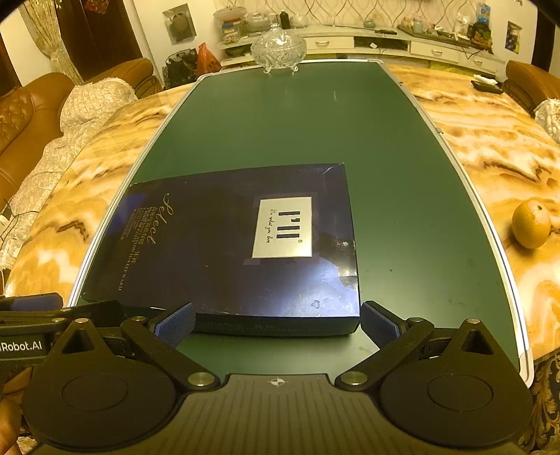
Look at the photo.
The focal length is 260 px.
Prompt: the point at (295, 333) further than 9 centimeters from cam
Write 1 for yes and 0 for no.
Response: 1

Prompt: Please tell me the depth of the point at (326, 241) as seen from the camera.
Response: 20.6 centimeters.

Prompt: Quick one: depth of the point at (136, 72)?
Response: 112.3 centimeters.

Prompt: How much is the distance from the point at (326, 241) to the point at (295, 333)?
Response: 8.0 centimeters.

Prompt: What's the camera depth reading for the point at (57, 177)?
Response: 74.8 centimeters.

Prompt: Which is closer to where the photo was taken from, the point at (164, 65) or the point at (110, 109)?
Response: The point at (110, 109).

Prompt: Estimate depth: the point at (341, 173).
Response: 24.8 centimeters.

